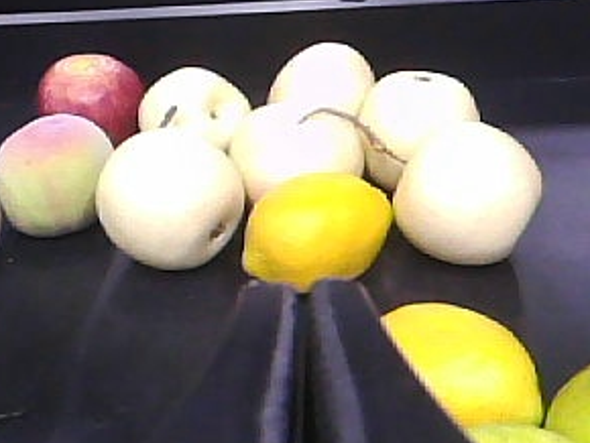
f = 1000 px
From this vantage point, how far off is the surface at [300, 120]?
approximately 61.8 centimeters
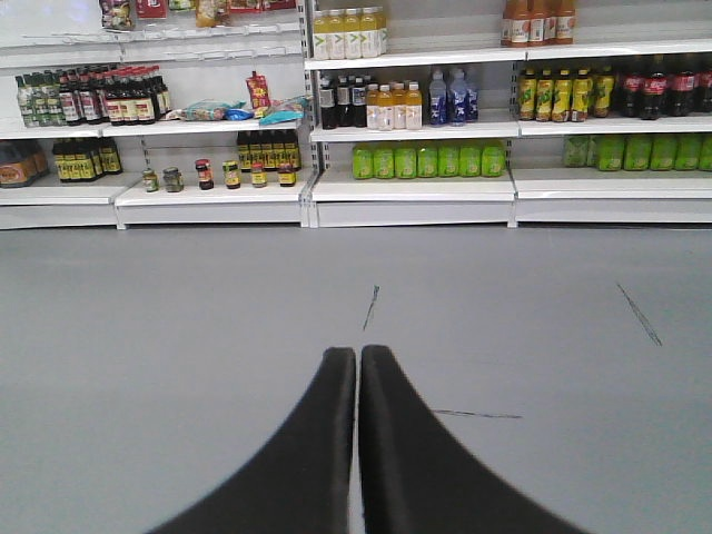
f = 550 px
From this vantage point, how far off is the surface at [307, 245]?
approximately 238.5 centimeters
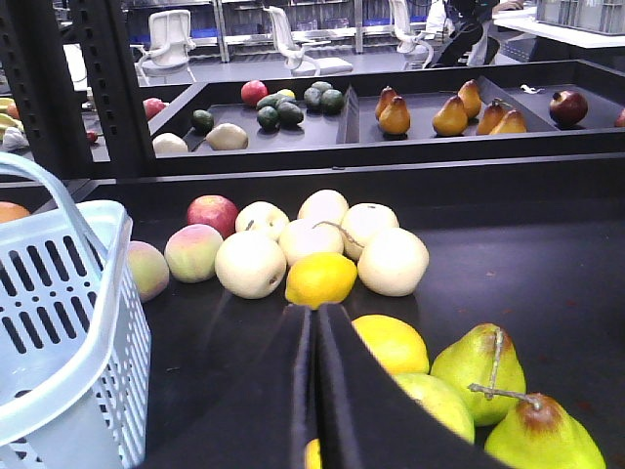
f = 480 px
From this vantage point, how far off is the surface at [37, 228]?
approximately 45.3 centimeters
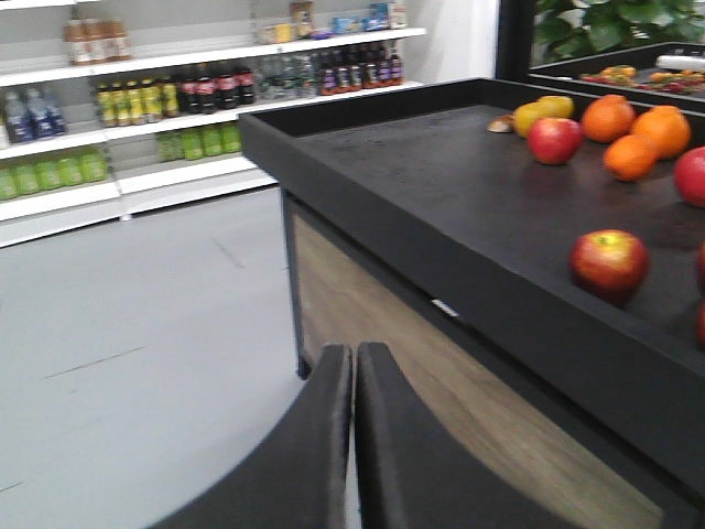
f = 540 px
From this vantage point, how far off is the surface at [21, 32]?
approximately 262.6 centimeters
